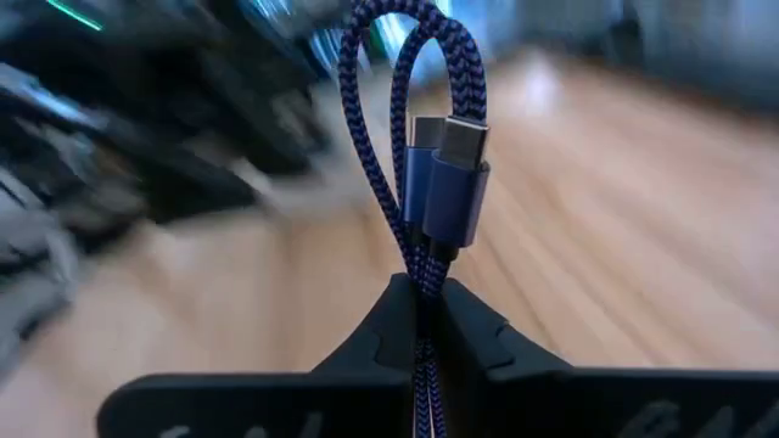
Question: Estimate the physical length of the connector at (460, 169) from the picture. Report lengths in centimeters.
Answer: Measured along its longest side, the connector at (460, 169) is about 3.0 cm.

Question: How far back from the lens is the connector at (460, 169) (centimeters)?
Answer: Relative to the camera, the connector at (460, 169) sits at a depth of 7.7 cm.

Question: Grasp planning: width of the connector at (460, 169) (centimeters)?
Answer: In reality, the connector at (460, 169) is 1.1 cm wide.

